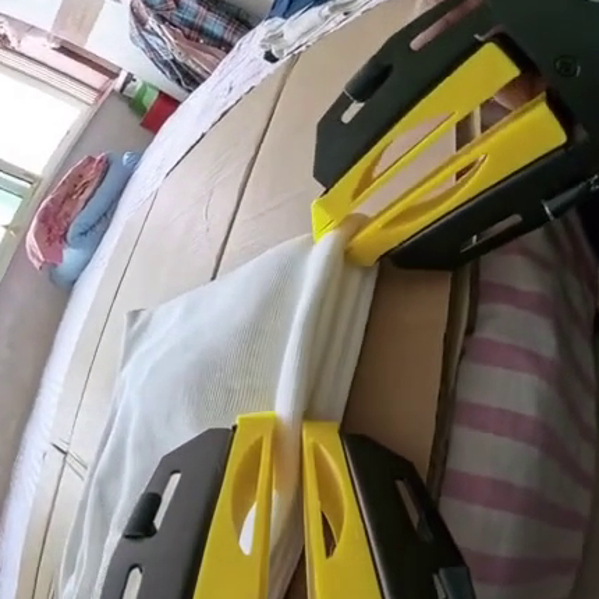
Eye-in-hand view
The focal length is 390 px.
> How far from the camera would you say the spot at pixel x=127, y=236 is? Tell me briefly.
Its depth is about 1.24 m.
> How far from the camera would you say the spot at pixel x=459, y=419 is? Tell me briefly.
Its depth is about 0.21 m.
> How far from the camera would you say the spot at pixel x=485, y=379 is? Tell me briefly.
Its depth is about 0.22 m.
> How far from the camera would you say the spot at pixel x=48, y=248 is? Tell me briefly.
Its depth is about 2.05 m.
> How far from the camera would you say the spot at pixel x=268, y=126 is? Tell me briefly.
Its depth is about 0.64 m.
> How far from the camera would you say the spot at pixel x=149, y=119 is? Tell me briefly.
Its depth is about 3.14 m.
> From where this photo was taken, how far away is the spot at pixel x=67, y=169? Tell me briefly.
Estimated at 2.76 m.
